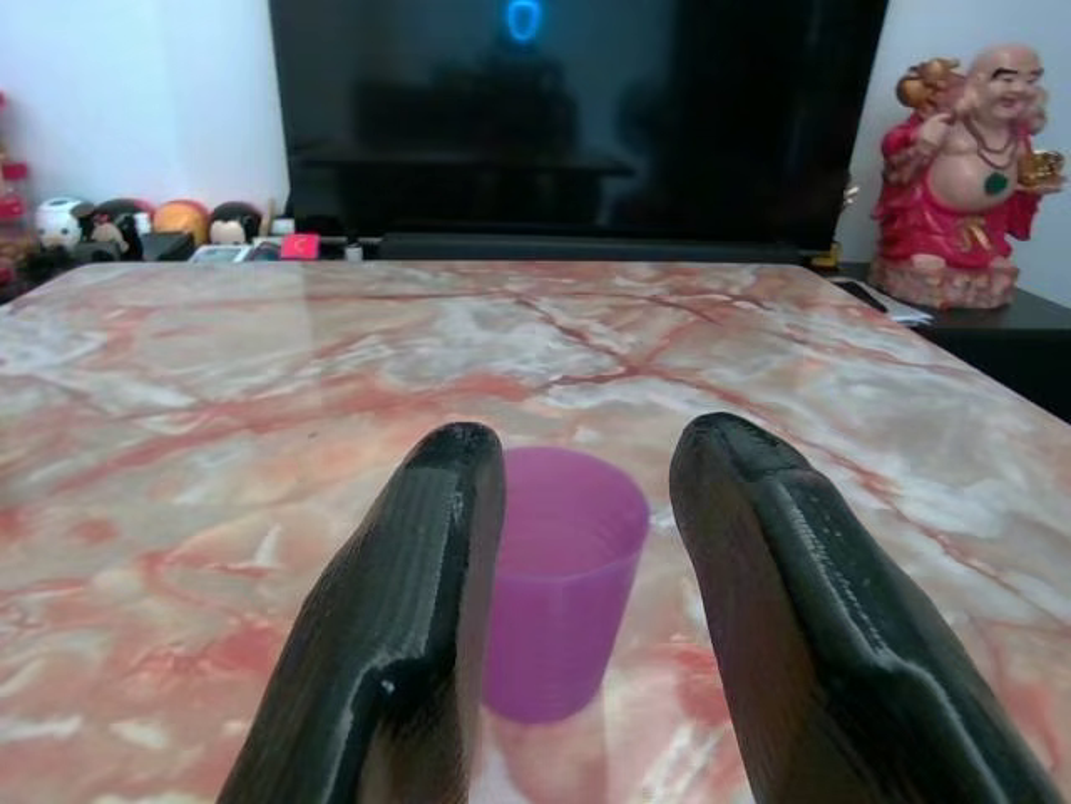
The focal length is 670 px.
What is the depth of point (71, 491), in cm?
37.0
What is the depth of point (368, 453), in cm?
41.5
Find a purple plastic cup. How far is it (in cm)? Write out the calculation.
Position in the image: (578, 515)
Endpoints: (554, 720), (580, 452)
Span in pixels = √((580 - 554)² + (720 - 452)²) = 269 px
True span ≈ 10.0 cm
Distance from the camera = focal length × true span / span in pixels = 670 × 10.0 / 269 = 24.9 cm
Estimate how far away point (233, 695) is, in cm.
25.4
